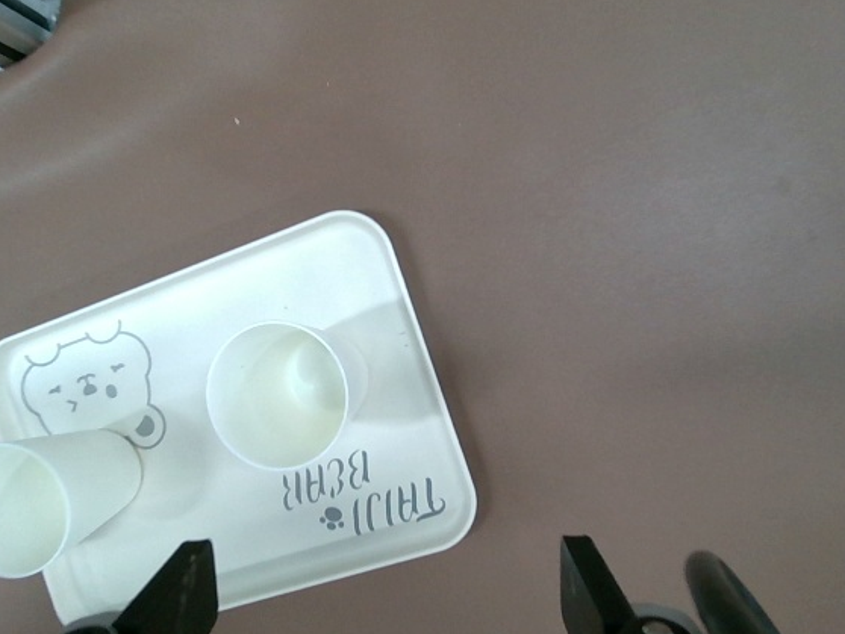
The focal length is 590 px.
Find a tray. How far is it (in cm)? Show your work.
Pixel: (386, 498)
Edge pixels: (171, 274), (280, 594)
Apparent span = √((280 − 171)² + (594 − 274)²) = 338 px
Physical span ≈ 22.4 cm
Depth = focal length × physical span ÷ apparent span = 590 × 22.4 ÷ 338 = 39.1 cm
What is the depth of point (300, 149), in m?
0.376
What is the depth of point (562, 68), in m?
0.350
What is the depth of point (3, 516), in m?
0.341
